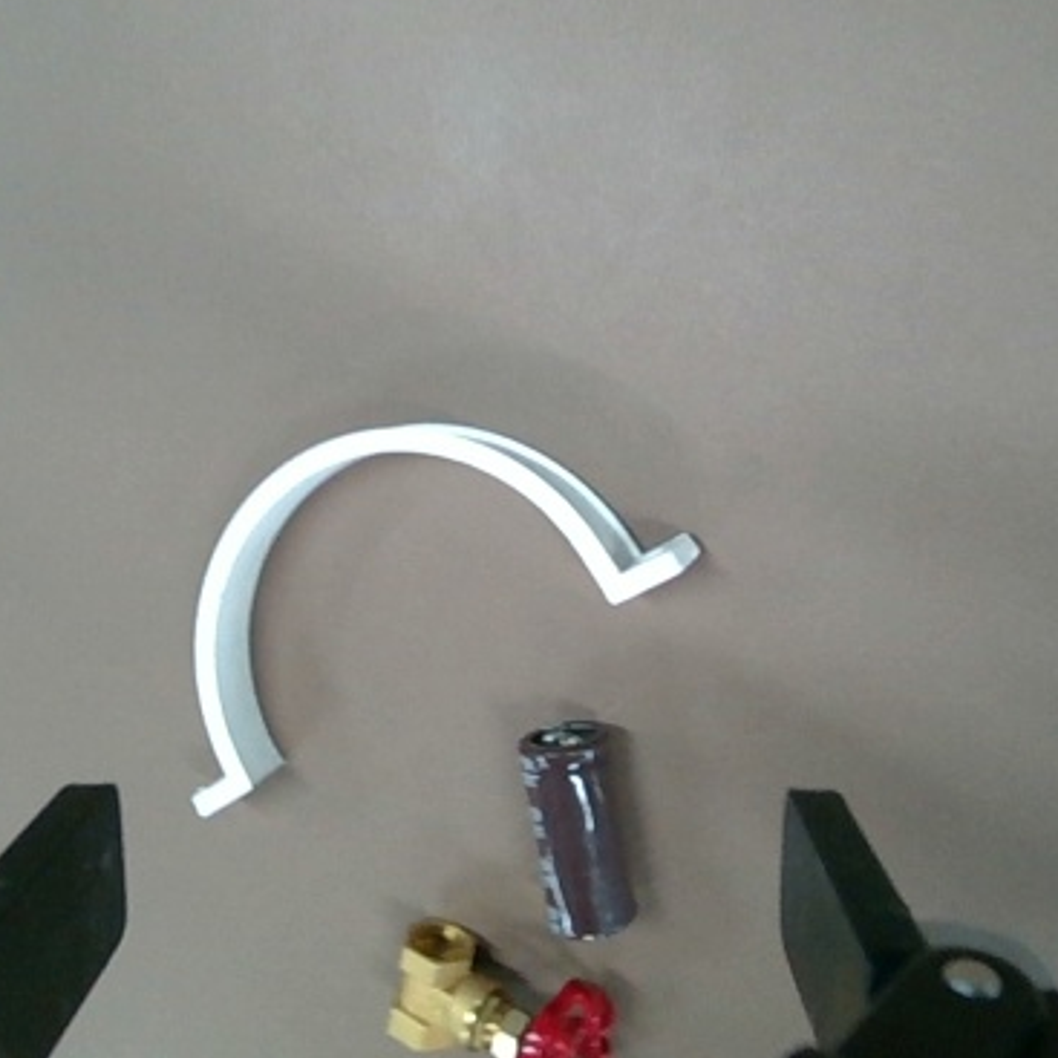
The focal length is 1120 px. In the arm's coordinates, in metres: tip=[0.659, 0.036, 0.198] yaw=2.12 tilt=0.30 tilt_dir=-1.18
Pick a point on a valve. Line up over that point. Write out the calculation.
Valve: at (451, 1007)
Going straight down, the gripper lands at: (678, 591)
Gap right in the image ≈ -0.074 m
Gap up in the image ≈ -0.139 m
Image right, in the arm's axes = (cos(yaw), sin(yaw)) = (cos(2.12), sin(2.12)) = (-0.522, 0.853)
Image up, in the arm's axes = (-sin(yaw), cos(yaw)) = (-0.853, -0.522)
Move = gap right * image right + gap up * image up = -0.074 * (-0.522, 0.853) + (-0.139) * (-0.853, -0.522) = (0.157, 0.009) m
New position = tip + move = (0.659, 0.036) + (0.157, 0.009) = (0.816, 0.045) m
Distance to move = sqrt(0.157^2 + 0.009^2) = 0.157 m
Lined up to begin with (within 0.02 m)? 0.157 >= 0.02, so no
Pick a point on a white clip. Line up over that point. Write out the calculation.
White clip: at (624, 572)
Going straight down, the gripper lands at: (678, 591)
Gap right in the image ≈ -0.013 m
Gap up in the image ≈ 0.010 m
Image right, in the arm's axes = (cos(yaw), sin(yaw)) = (cos(2.12), sin(2.12)) = (-0.522, 0.853)
Image up, in the arm's axes = (-sin(yaw), cos(yaw)) = (-0.853, -0.522)
Move = gap right * image right + gap up * image up = -0.013 * (-0.522, 0.853) + 0.010 * (-0.853, -0.522) = (-0.002, -0.016) m
New position = tip + move = (0.659, 0.036) + (-0.002, -0.016) = (0.657, 0.020) m
Distance to move = sqrt((-0.002)^2 + (-0.016)^2) = 0.016 m
Lined up to begin with (within 0.02 m)? 0.016 < 0.02, so yes
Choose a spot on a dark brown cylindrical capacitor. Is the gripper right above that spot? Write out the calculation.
Dark brown cylindrical capacitor: at (566, 759)
Going straight down, the gripper lands at: (678, 591)
Gap right in the image ≈ -0.033 m
Gap up in the image ≈ -0.049 m
Image right, in the arm's axes = (cos(yaw), sin(yaw)) = (cos(2.12), sin(2.12)) = (-0.522, 0.853)
Image up, in the arm's axes = (-sin(yaw), cos(yaw)) = (-0.853, -0.522)
Move = gap right * image right + gap up * image up = -0.033 * (-0.522, 0.853) + (-0.049) * (-0.853, -0.522) = (0.059, -0.003) m
New position = tip + move = (0.659, 0.036) + (0.059, -0.003) = (0.718, 0.033) m
Distance to move = sqrt(0.059^2 + (-0.003)^2) = 0.059 m
Lined up (within 0.02 m)? 0.059 >= 0.02, so no
